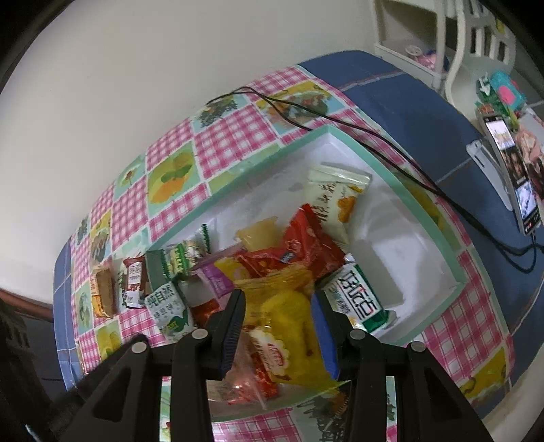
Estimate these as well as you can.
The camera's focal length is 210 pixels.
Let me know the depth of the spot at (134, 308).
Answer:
Around 23.3 centimetres
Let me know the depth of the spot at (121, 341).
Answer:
Around 25.1 centimetres
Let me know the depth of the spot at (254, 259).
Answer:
Around 17.6 centimetres
